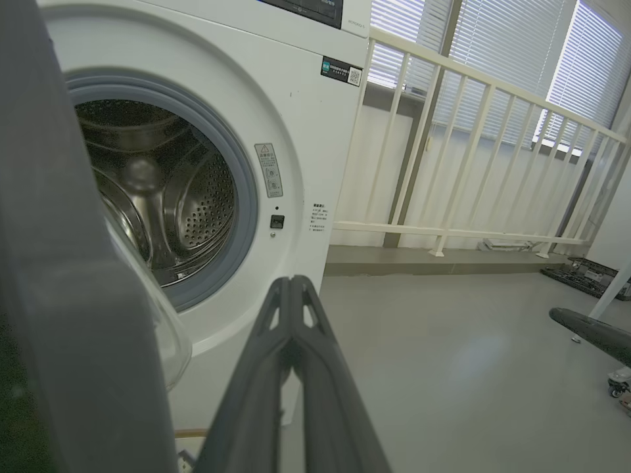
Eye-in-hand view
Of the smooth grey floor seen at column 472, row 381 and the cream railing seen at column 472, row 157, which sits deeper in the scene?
The cream railing
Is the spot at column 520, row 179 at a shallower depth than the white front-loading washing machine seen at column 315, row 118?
No
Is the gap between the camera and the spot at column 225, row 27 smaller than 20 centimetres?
No
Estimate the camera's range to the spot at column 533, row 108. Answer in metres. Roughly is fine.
1.50 metres
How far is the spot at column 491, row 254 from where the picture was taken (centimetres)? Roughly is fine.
176 centimetres
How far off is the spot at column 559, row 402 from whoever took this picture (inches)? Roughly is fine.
35 inches
